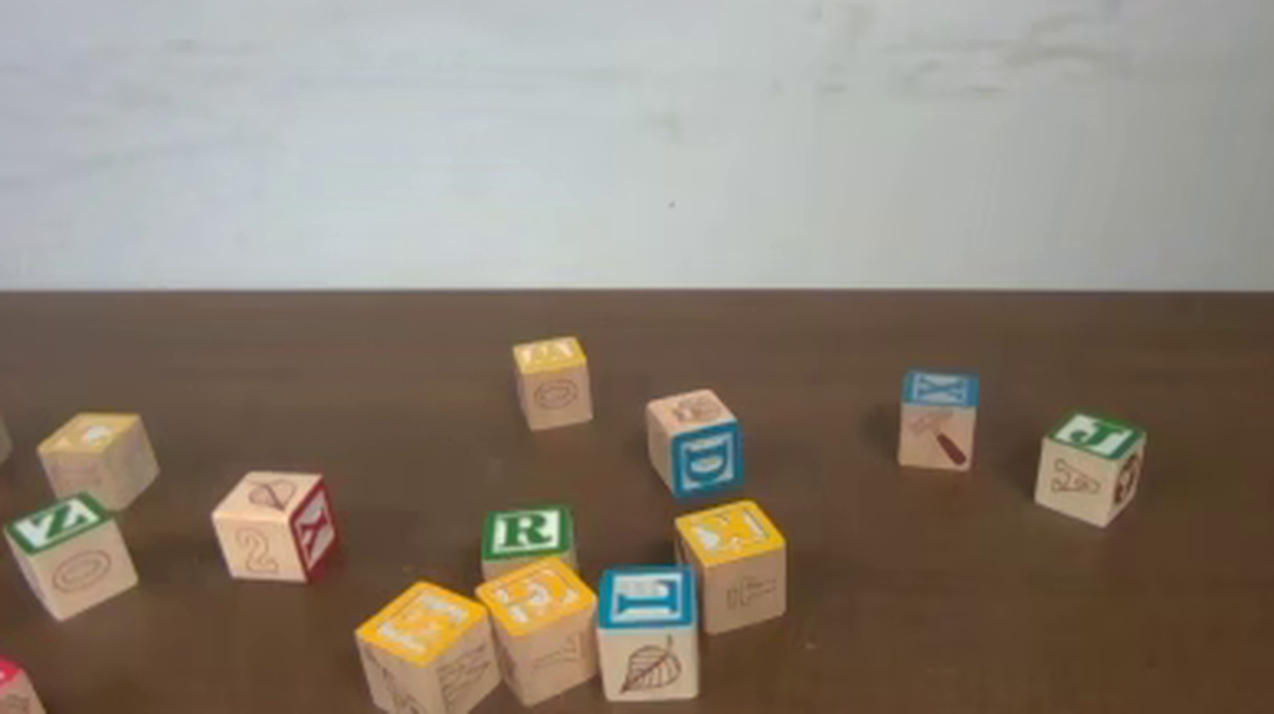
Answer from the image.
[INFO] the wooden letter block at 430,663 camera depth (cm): 31.9
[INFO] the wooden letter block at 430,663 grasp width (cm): 4.8
